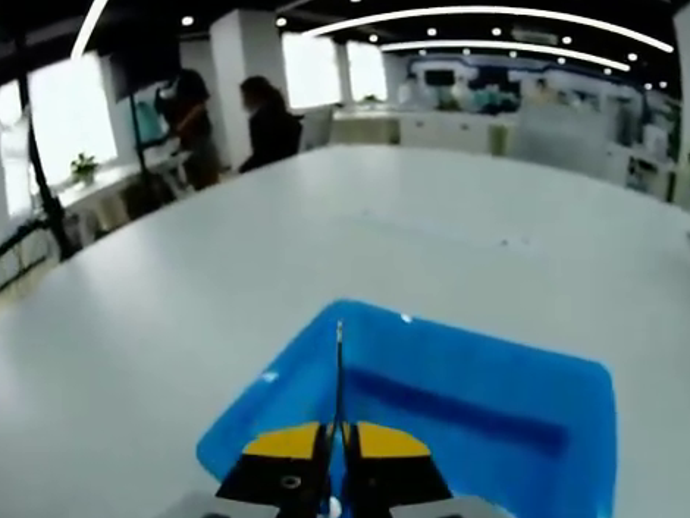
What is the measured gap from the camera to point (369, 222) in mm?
422

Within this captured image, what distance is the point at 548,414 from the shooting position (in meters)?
0.132

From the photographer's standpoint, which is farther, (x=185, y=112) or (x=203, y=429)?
(x=185, y=112)

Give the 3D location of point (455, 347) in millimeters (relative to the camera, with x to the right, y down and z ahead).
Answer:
(59, 46, 152)

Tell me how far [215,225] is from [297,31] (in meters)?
5.094

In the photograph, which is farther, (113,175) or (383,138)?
(383,138)

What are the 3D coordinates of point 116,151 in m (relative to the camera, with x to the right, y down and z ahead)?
(-3.019, -1.473, 3.149)

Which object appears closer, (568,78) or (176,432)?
(176,432)

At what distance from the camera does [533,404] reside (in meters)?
0.137

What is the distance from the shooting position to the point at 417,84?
4521 mm

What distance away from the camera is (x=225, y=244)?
1.328ft

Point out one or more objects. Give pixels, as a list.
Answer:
- tweezers (339,373)

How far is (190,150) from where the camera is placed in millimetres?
2060

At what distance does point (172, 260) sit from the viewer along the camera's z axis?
37.7 cm

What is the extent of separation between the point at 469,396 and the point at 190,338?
0.223 metres

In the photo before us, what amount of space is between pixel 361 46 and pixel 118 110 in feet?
13.967

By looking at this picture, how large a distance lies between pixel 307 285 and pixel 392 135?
3030 mm

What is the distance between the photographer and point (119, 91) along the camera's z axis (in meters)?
1.298
